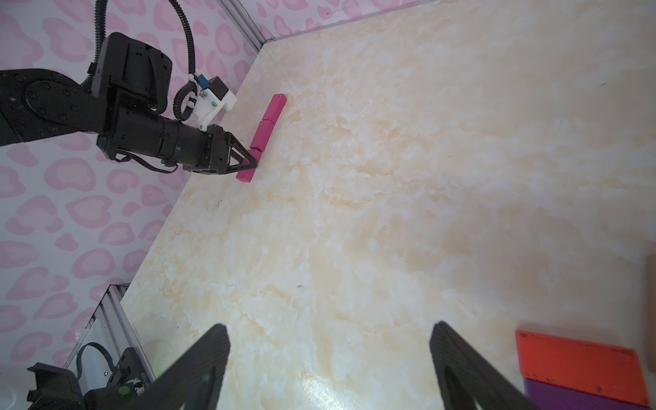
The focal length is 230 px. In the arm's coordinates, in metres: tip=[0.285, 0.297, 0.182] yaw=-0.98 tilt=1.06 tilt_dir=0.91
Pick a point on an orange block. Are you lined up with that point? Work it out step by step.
Orange block: at (582, 366)
Going straight down, the gripper lands at: (411, 341)
Error right in the image ≈ 0.115 m
Error up in the image ≈ -0.013 m
Image right, in the arm's axes = (cos(yaw), sin(yaw)) = (cos(-0.98), sin(-0.98)) = (0.557, -0.830)
Image up, in the arm's axes = (-sin(yaw), cos(yaw)) = (0.830, 0.557)
Move = error right · image right + error up · image up = 0.115 · (0.557, -0.830) + (-0.013) · (0.830, 0.557) = (0.053, -0.103) m
Target = tip + move = (0.285, 0.297) + (0.053, -0.103) = (0.338, 0.194) m
Distance to move = √(0.053² + (-0.103)²) = 0.116 m
Lined up (within 0.02 m)? 0.116 ≥ 0.02, so no
